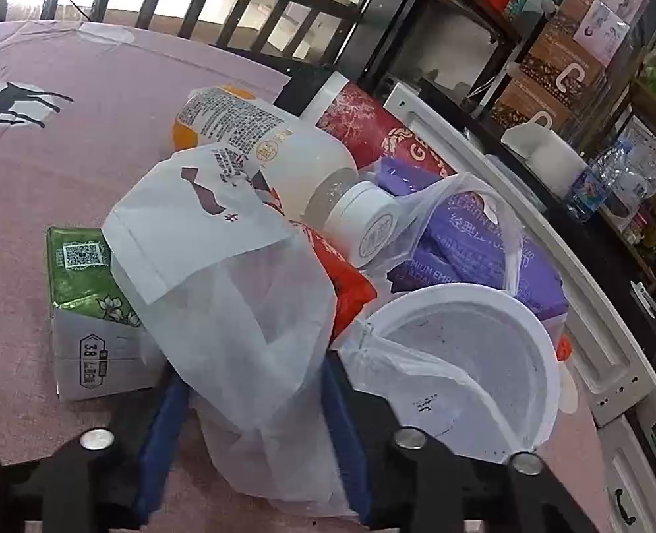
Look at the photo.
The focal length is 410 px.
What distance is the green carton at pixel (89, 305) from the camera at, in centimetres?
10.2 cm
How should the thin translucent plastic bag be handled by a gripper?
Pinch a gathered fold of the bag firmly and lift it slowly to avoid tearing it.
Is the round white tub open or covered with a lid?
Open
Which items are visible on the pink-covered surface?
Bottle, carton, plastic bags, tub, packets
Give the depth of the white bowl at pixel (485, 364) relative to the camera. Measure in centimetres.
14.4 cm
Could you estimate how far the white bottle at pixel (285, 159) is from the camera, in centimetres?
18.6 cm
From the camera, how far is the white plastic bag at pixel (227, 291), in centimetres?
9.7 cm
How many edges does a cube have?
Twelve
